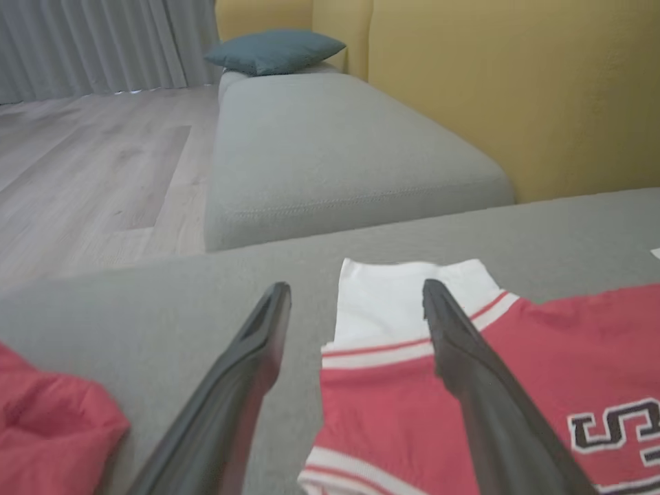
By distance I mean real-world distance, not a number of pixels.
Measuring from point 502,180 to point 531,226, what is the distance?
0.29 metres

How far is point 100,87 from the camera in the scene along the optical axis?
122.51 inches

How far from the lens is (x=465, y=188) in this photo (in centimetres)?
58.2

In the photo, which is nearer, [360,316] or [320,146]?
[360,316]

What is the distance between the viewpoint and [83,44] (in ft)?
9.58

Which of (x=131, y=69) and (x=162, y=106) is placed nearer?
(x=162, y=106)

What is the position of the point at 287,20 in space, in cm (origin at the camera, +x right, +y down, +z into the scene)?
(-29.0, -155.3, 235.4)

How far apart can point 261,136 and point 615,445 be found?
0.73 m

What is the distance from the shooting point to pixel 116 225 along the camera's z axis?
1187mm

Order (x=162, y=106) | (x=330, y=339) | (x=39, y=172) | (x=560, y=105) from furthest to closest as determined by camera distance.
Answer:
(x=162, y=106), (x=39, y=172), (x=560, y=105), (x=330, y=339)

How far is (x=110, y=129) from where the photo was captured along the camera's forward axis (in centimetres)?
214.7

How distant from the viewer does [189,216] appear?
120.7cm

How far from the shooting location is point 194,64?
3.18m

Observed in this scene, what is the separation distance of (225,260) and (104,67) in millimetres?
3616

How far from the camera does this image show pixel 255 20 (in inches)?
92.14

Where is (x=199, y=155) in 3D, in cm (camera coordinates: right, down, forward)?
(-63.4, -44.6, 169.9)

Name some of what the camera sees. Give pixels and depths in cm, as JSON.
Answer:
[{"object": "yellow backrest", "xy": [533, 90], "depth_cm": 58.2}, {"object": "jersey", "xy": [601, 344], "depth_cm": 22.4}]

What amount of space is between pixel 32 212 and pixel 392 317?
1565 millimetres
